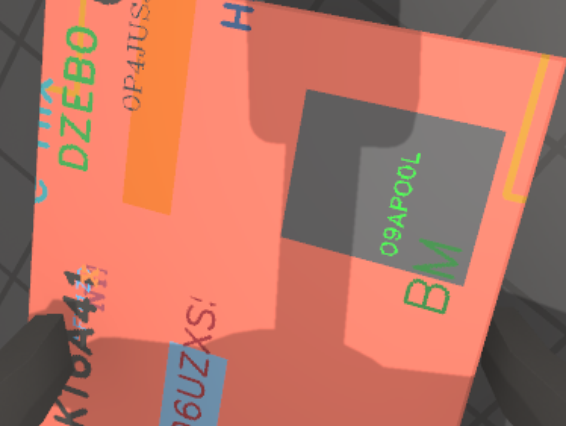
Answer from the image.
Which is closest to the camera between the box at (x=274, y=246) and the point at (x=71, y=290)?
Answer:
the box at (x=274, y=246)
Can you tell how far the point at (x=209, y=358) is from the camera?
Answer:
about 14.3 cm
Determine whether the point at (x=71, y=166) is located at a distance greater than 18 cm from the camera. (Y/N)
Answer:
N
Give me the depth of the point at (x=77, y=379).
Answer:
about 15.8 cm
How far is the point at (x=132, y=235) from where the picture was taken?
Answer:
about 14.1 cm
What depth does the camera see the point at (x=67, y=108) at?
Answer:
about 13.8 cm
